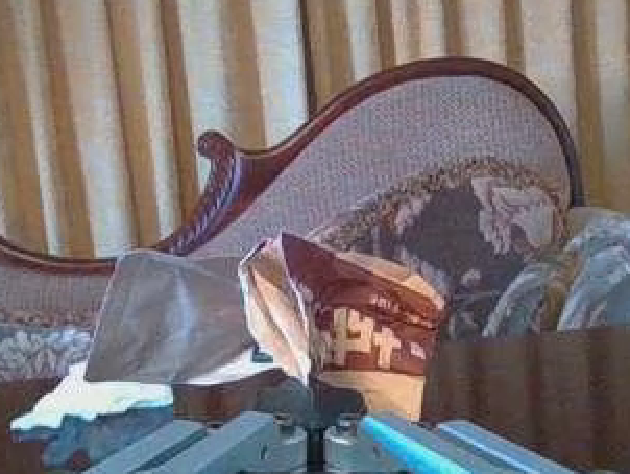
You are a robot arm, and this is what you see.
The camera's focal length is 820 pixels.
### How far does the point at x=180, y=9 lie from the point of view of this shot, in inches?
Close to 90.7 in.

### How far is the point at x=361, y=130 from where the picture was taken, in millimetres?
The camera is 1819 mm from the point at x=361, y=130.

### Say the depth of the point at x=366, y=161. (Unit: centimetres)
179.7 cm, roughly.

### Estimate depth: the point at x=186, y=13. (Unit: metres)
Around 2.305 m.

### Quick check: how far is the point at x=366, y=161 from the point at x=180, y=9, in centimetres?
Around 86.2 cm, point to point.

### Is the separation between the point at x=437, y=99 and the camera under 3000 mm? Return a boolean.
True

